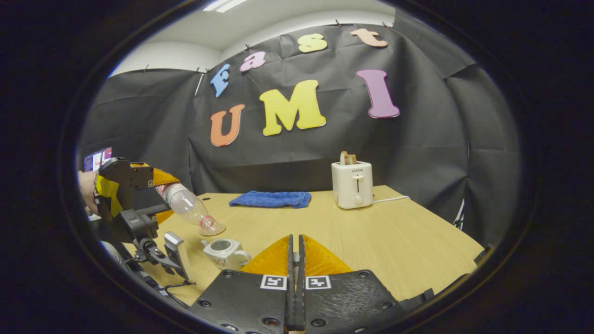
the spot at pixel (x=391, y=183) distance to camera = 606 mm.
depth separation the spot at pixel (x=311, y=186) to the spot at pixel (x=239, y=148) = 118 mm.
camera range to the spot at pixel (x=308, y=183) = 745 mm.
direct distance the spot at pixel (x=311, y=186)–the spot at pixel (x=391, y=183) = 406 mm.
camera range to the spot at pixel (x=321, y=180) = 720 mm.
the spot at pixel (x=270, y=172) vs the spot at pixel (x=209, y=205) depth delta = 164 mm.
